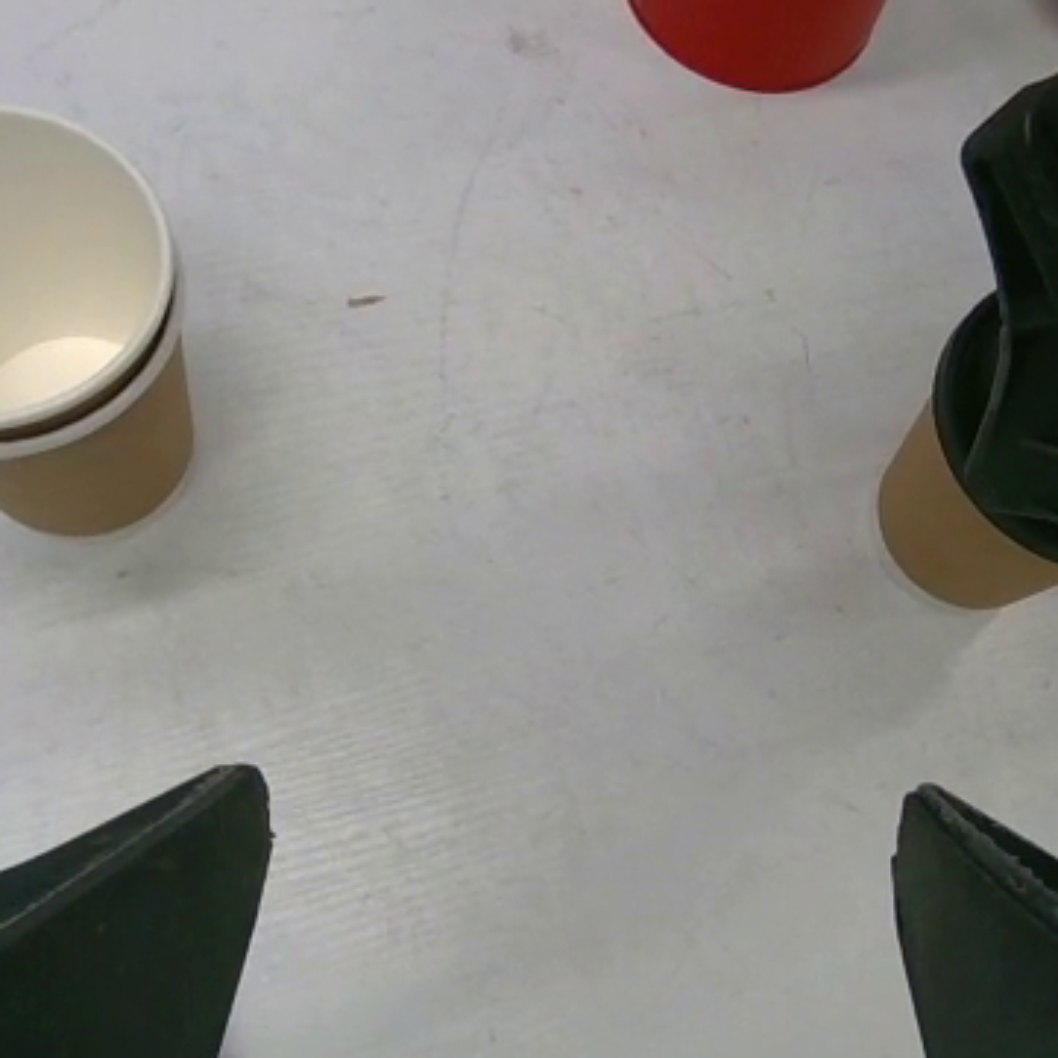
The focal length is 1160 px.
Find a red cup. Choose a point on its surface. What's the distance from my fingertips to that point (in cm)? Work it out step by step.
Where the fingertips would meet: pixel (576, 802), depth ≈ 14.9 cm
Red cup: pixel (775, 24), depth ≈ 41.9 cm
Forward = object depth - fingertip depth = 41.9 - 14.9 = 27.0 cm
Right of the fingertips ≈ 6.4 cm
Down from the fingertips ≈ -25.3 cm
Straight-line distance = √(forward² + right² + down²) = √(27.0² + 6.4² + (-25.3)²) = 37.6 cm
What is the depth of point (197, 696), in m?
0.351
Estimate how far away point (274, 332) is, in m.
0.388
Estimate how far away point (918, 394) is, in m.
0.423
